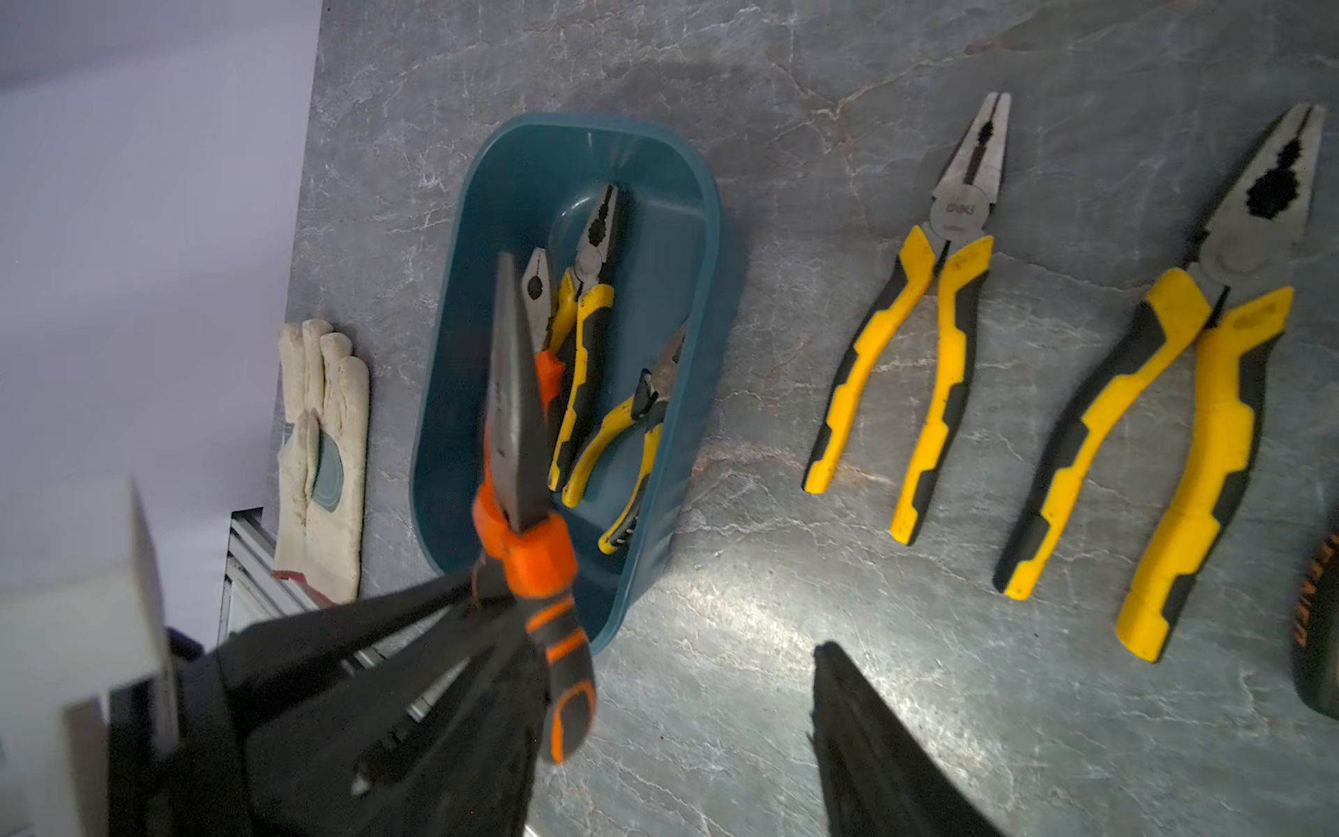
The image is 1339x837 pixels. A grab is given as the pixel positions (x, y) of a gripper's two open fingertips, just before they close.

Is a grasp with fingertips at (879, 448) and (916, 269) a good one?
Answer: No

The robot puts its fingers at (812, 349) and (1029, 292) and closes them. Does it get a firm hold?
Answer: Yes

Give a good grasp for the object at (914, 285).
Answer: [[844, 305], [1013, 349]]

